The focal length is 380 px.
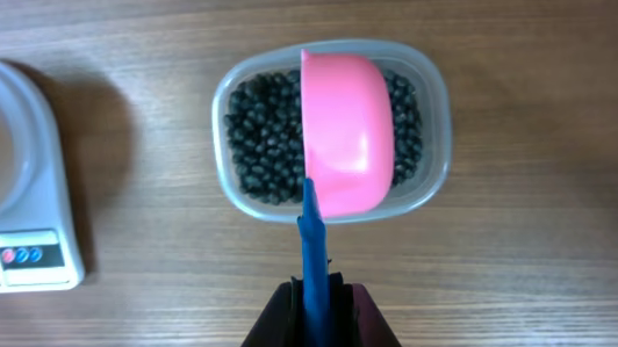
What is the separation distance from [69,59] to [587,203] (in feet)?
1.55

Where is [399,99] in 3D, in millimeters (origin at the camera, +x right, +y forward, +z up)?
(66, 274, 55)

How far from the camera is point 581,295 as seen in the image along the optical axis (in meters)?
0.31

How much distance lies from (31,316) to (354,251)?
33.3 centimetres

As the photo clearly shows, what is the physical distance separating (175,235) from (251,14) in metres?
0.21

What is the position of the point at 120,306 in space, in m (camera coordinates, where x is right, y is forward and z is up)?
(-0.184, 0.376, -0.130)

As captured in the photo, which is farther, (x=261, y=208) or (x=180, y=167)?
(x=180, y=167)

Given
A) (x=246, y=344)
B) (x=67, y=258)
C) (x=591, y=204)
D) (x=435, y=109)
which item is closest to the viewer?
(x=246, y=344)

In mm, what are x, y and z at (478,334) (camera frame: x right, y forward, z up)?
(151, 331, -144)

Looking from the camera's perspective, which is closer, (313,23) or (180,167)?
(313,23)

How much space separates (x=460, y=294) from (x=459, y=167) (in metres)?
0.11

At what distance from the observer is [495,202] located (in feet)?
1.03

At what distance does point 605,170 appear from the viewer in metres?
0.30

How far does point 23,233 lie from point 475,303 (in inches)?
16.24

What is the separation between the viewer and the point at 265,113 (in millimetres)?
265

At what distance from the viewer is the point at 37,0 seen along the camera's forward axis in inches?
13.66

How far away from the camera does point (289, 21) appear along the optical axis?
0.32m

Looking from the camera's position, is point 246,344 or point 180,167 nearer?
point 246,344

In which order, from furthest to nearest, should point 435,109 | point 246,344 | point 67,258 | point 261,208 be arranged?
1. point 67,258
2. point 261,208
3. point 435,109
4. point 246,344

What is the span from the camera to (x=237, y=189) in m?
0.27

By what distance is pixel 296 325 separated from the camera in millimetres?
79

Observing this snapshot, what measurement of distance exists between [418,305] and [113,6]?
0.38 meters

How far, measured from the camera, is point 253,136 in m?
0.27
